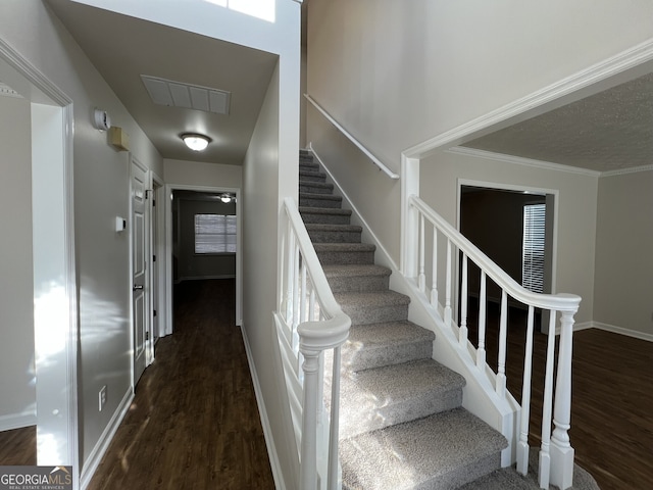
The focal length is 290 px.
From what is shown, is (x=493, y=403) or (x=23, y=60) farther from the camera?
(x=493, y=403)

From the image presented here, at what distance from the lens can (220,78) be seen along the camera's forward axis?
1.98 meters

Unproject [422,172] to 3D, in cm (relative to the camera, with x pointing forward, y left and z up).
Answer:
(302, -101, 77)

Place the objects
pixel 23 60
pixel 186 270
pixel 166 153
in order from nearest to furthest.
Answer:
pixel 23 60 → pixel 166 153 → pixel 186 270

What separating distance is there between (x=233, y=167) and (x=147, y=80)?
2.34 metres

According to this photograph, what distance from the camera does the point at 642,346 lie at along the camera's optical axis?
3.70 meters

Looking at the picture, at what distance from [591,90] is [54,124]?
2.52m

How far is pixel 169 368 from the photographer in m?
3.07

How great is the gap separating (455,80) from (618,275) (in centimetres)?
423

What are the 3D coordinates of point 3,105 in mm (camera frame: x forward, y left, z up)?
(2039, 2288, 987)

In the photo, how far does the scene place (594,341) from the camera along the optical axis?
3.86 m

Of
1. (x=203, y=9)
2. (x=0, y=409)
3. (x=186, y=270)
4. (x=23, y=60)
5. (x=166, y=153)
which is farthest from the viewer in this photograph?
(x=186, y=270)

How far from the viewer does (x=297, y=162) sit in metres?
1.75

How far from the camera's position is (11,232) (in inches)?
82.4

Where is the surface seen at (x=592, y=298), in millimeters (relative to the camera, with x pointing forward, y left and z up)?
(4359, -4027, -812)

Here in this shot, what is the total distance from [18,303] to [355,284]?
2516mm

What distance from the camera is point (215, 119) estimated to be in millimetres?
2670

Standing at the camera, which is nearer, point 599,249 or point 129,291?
point 129,291

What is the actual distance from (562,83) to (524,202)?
4.62m

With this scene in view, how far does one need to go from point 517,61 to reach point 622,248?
13.6 feet

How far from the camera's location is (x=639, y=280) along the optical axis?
3.94 metres

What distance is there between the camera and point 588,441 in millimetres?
2016

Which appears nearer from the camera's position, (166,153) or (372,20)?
(372,20)
